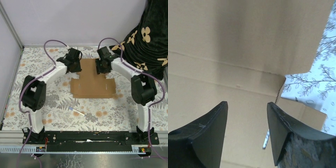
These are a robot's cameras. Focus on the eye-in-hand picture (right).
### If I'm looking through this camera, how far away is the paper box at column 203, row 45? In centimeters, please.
18.7

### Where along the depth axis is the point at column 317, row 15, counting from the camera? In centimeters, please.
17.0

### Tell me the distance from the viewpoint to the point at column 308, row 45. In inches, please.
7.1

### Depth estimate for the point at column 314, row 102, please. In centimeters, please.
20.5

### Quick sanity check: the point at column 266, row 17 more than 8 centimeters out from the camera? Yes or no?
Yes

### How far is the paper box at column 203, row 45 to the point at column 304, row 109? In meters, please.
0.157

